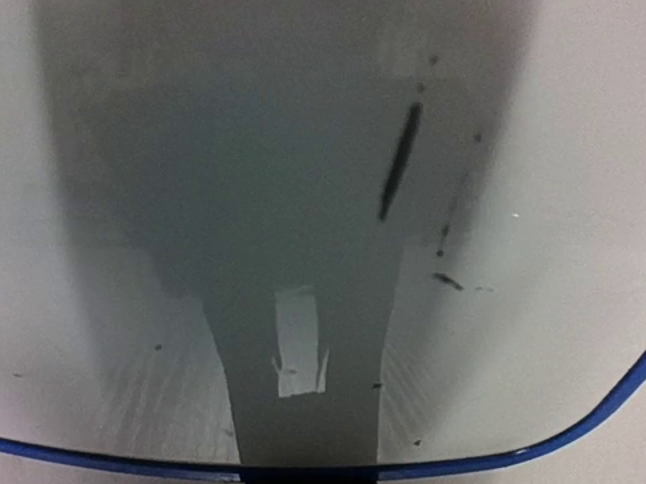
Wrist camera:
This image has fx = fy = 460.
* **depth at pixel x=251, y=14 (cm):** 3.7
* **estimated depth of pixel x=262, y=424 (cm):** 7.5
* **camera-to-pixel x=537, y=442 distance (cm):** 8.9
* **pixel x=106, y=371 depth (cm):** 6.5
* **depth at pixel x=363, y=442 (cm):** 8.1
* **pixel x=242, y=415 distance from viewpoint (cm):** 7.3
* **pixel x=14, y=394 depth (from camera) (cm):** 6.8
